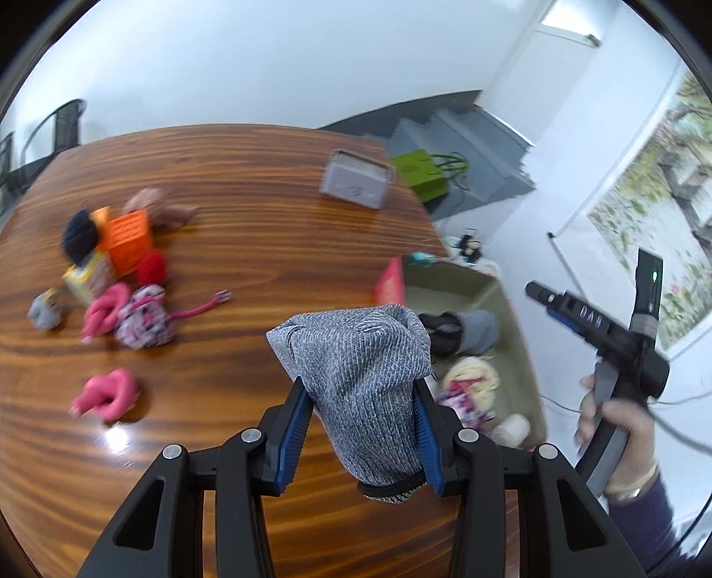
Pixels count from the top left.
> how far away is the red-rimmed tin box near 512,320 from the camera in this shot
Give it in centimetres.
Roughly 33.0 centimetres.
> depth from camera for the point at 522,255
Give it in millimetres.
1185 millimetres from the camera.
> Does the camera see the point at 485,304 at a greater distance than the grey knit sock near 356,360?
yes
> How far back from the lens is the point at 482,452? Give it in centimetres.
About 6.6 centimetres from the camera.
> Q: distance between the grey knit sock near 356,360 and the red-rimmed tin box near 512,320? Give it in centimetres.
Roughly 30.8 centimetres in a straight line.
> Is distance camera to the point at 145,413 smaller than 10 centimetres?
no
